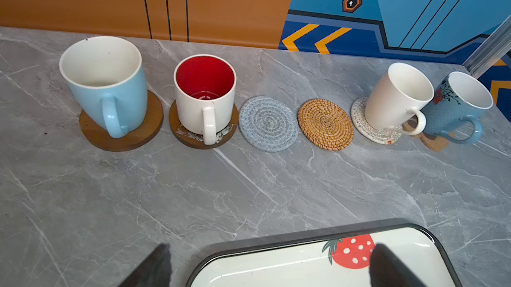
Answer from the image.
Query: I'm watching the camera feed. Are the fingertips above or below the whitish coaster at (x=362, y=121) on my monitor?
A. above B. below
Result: B.
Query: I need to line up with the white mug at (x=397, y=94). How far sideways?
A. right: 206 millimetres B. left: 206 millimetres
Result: A.
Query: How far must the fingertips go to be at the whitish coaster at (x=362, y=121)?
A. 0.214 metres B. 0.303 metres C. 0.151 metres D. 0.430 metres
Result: D.
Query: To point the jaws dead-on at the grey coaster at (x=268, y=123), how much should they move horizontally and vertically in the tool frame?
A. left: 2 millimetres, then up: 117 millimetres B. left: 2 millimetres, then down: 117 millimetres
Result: B.
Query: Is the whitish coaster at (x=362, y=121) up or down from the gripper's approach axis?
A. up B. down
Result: B.
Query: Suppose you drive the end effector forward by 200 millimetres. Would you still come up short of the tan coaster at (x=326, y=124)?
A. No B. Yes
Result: B.
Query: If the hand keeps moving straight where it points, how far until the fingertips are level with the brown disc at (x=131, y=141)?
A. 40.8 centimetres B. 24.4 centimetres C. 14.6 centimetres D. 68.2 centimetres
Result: B.
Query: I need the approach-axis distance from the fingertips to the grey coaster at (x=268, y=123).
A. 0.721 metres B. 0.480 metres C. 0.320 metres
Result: C.
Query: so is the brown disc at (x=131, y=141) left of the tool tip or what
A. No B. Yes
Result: B.
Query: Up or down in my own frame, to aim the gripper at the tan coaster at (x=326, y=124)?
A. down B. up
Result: A.
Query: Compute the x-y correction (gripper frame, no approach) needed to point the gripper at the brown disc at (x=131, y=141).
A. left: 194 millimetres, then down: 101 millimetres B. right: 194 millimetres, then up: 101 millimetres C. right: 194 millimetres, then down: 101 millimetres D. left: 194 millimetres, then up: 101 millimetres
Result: A.
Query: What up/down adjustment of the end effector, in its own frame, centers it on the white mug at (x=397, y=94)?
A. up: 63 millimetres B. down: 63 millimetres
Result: B.
